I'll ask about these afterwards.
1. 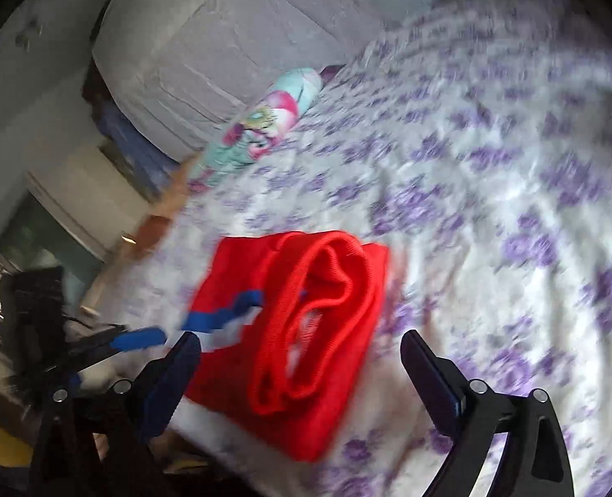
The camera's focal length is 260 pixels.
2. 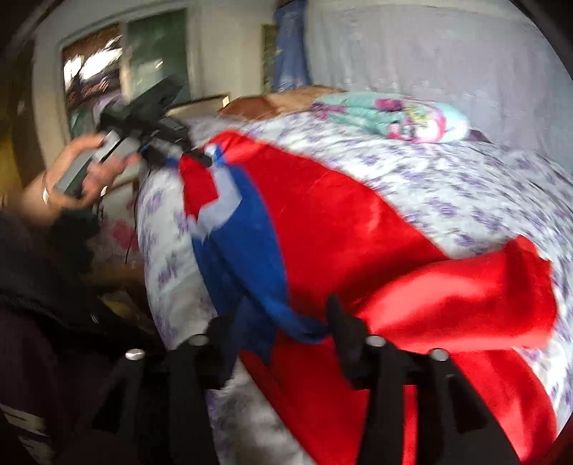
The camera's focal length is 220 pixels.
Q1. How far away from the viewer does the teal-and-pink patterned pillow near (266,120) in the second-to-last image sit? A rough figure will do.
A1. The camera is 54 centimeters from the teal-and-pink patterned pillow near (266,120) in the second-to-last image.

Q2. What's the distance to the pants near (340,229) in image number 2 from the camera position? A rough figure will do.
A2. It's roughly 18 centimeters from the lens.

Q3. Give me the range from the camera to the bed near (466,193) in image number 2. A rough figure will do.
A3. Roughly 27 centimeters from the viewpoint.

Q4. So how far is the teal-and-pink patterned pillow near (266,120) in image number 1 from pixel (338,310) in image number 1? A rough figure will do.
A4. Close to 54 centimeters.

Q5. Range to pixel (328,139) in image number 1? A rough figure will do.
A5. 43 centimeters.

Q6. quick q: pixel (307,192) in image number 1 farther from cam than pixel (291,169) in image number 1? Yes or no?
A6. No

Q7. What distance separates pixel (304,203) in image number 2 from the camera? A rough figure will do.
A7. Looks like 21 centimeters.

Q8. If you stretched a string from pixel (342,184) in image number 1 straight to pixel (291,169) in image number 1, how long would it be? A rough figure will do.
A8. The distance is about 16 centimeters.

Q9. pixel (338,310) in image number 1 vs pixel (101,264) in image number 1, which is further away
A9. I think pixel (101,264) in image number 1.

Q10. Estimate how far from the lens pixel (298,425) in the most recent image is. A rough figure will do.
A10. 8 centimeters from the camera.

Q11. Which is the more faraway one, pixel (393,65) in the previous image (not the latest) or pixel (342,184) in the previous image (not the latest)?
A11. Pixel (393,65) in the previous image (not the latest) is the more distant one.

